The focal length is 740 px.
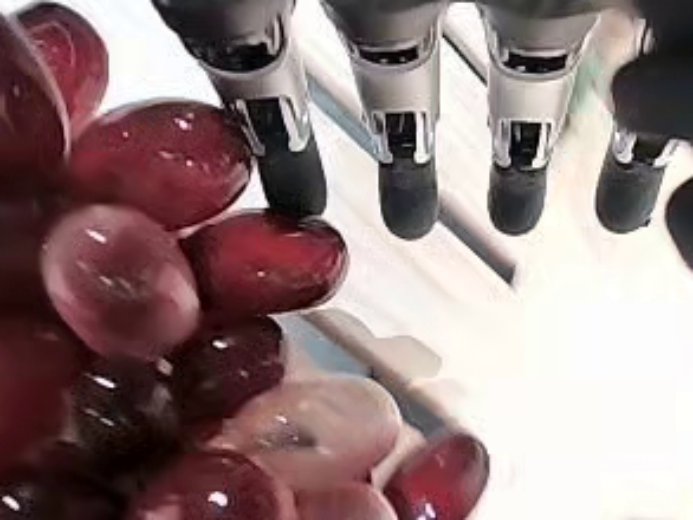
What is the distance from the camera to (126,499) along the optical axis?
9.6cm

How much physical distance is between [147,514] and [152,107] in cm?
7.5

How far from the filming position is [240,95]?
133 mm

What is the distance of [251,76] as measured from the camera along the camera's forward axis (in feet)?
0.42

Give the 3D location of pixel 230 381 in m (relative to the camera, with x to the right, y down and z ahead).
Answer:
(-0.018, 0.020, 0.121)

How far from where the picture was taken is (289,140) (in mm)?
132

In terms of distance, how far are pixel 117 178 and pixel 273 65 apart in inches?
1.20

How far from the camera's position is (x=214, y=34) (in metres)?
0.12

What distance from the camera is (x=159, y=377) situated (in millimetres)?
115

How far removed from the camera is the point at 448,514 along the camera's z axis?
5.44 inches

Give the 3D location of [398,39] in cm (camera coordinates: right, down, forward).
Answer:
(0.9, -3.7, 13.3)

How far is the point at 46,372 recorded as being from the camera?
0.10 meters

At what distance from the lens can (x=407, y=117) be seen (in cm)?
14.9

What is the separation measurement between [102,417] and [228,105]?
6.0cm

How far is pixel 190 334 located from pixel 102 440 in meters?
0.02

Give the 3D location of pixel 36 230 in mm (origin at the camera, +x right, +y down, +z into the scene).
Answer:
(-41, -3, 110)
